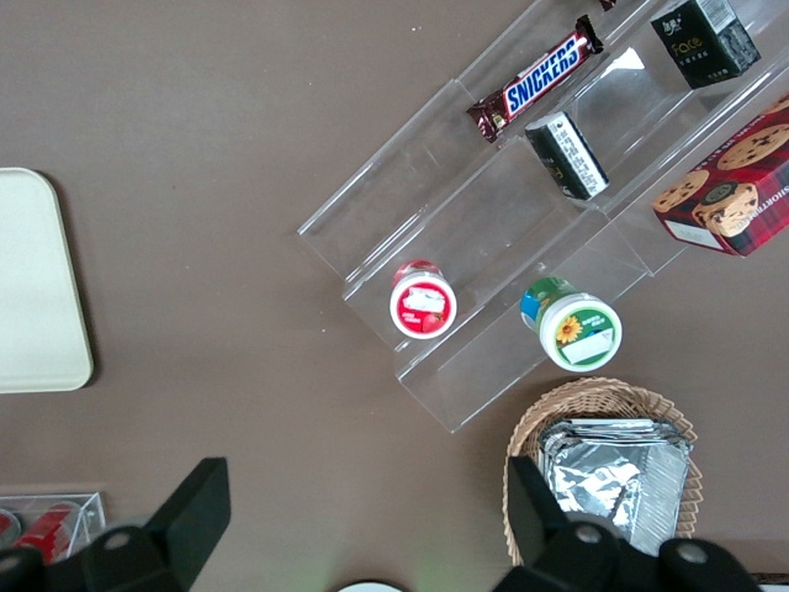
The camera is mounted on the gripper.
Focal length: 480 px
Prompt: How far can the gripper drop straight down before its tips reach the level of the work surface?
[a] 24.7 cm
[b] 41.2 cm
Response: [b]

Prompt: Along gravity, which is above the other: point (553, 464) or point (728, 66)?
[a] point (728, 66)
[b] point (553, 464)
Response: [a]

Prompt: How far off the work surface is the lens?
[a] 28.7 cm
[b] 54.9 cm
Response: [b]

